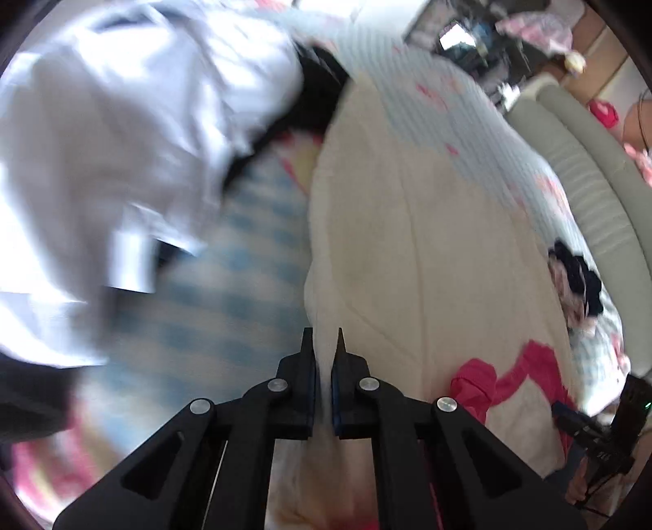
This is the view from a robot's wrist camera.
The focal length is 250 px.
Guess how far the point at column 518, row 200 is from the lens. Give it in millimetres. Answer in a sentence.
The estimated depth of the point at column 518, row 200 from the camera is 405 mm.

Can you tell me which is farther away, the point at column 298, row 290 or the point at column 416, row 290? Answer in a sentence.
Depth comparison of the point at column 298, row 290 and the point at column 416, row 290: the farther is the point at column 416, row 290.

The point at column 438, row 385 — depth? Give it in millimetres. Answer in a sentence.
Measured from the camera, the point at column 438, row 385 is 167 mm away.

The point at column 511, row 280 closer than the point at column 383, row 398? Reply YES or NO.
NO

Please determine how far apart the point at column 511, row 280 and the point at column 438, row 385 are. Give it in millimetres. Answer in a sentence.
The segment joining the point at column 511, row 280 and the point at column 438, row 385 has a length of 203 mm.

I want to know how far the point at column 327, row 237 is from the camera. Give it in millimetres. Answer in a sentence.
From the viewpoint of this photo, the point at column 327, row 237 is 173 mm away.

